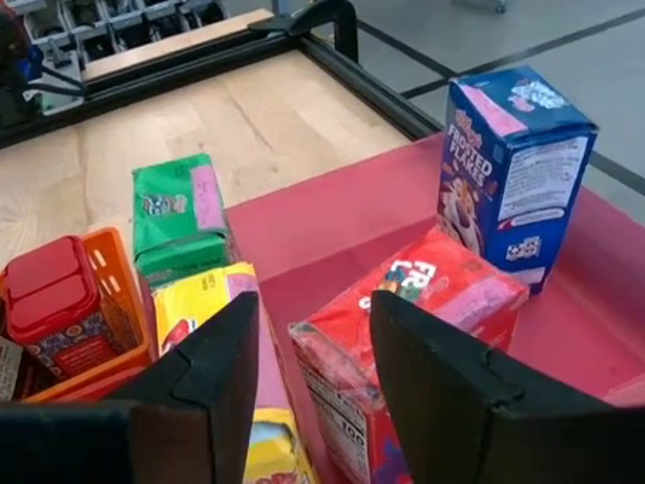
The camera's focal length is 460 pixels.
Which is closer to the fingertips of the gripper in this image, the red tray at x=618, y=326 or the blue box at x=520, y=135?
Answer: The blue box.
Of the green box at x=182, y=246 and the red-lidded jar at x=69, y=322, which is farther away from the fingertips on the gripper?
Answer: The red-lidded jar.
Horizontally in the image, is the red box at x=434, y=272 on the left or the right of the red tray at x=618, y=326?
Answer: Left.
If the robot picked up the red box at x=434, y=272 and set it down at the red-lidded jar at x=69, y=322, would the object move farther from the camera or closer to the camera?
Answer: Farther.
Ignoring horizontal offset, is the blue box at x=520, y=135 down or up from the red box at x=434, y=272 in the frame?
Answer: Up.
